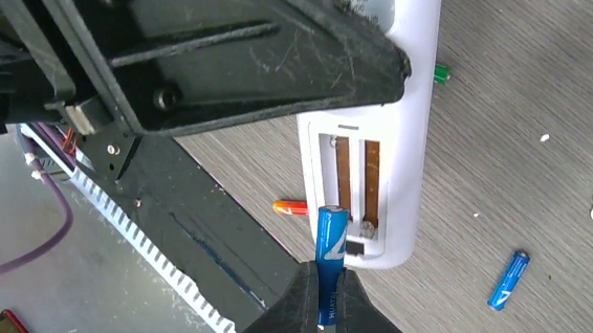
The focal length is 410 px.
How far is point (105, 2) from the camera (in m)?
0.106
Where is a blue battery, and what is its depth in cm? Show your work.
Pixel: (515, 269)
Endpoints: (493, 309), (525, 252)
Size in pixels = sqrt((525 - 493)**2 + (309 - 252)**2) = 65 px
True size ~ 4.4 cm
Distance = focal length * true size / size in pixels = 410 * 4.4 / 65 = 27.8 cm
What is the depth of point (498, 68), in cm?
24.1
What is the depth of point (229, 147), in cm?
33.4
